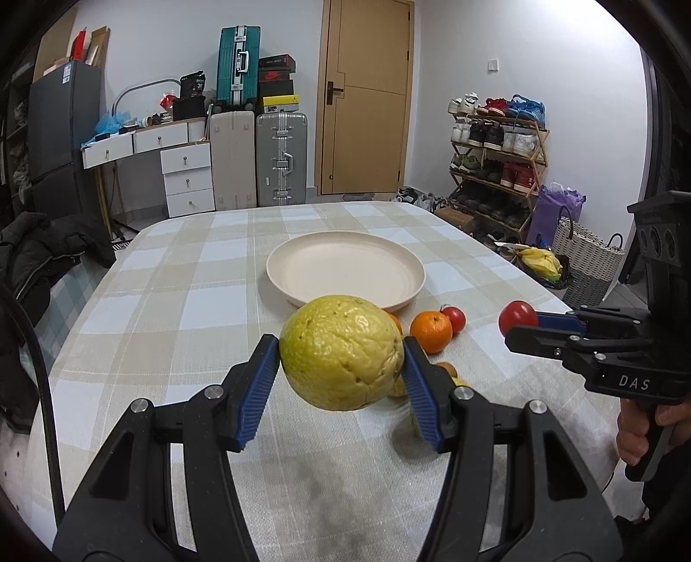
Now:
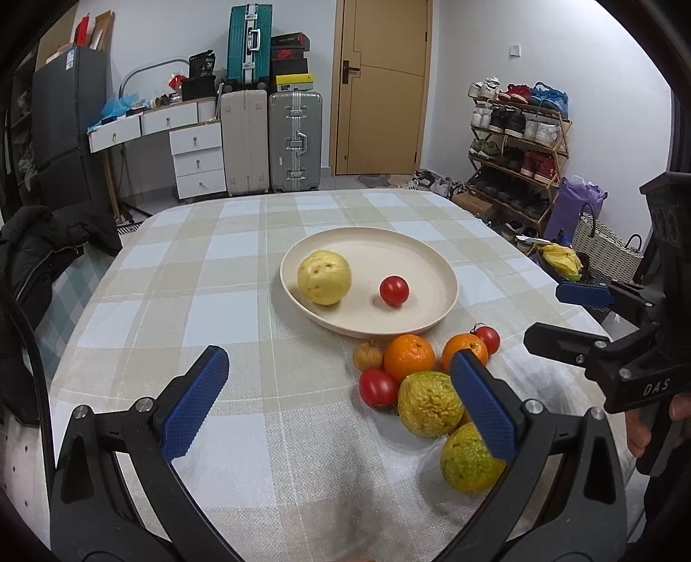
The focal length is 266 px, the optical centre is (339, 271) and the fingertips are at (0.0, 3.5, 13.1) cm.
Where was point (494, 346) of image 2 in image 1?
[459, 324]
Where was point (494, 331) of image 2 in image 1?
[459, 311]
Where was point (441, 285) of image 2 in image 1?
[410, 276]
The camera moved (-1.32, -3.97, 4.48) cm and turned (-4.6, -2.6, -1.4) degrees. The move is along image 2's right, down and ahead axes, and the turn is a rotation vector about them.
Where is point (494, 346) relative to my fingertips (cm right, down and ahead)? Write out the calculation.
In image 1: (459, 324)
Lens distortion: too large to triangulate
Depth by eye ≈ 25.3 cm
Right of the camera ≈ 17.4 cm
Down from the camera ≈ 8.5 cm
Offset = (right, down, depth) − fingertips = (17.4, 8.5, 25.3) − (0.0, 3.5, 13.1) = (17.4, 5.0, 12.2) cm
Would the fingertips close on that exact spot? no
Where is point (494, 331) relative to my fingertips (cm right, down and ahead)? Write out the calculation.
In image 1: (459, 311)
Lens distortion: too large to triangulate
Depth by eye ≈ 26.0 cm
Right of the camera ≈ 17.6 cm
Down from the camera ≈ 6.9 cm
Offset = (right, down, depth) − fingertips = (17.6, 6.9, 26.0) − (0.0, 3.5, 13.1) = (17.6, 3.4, 12.9) cm
Would the fingertips close on that exact spot? no
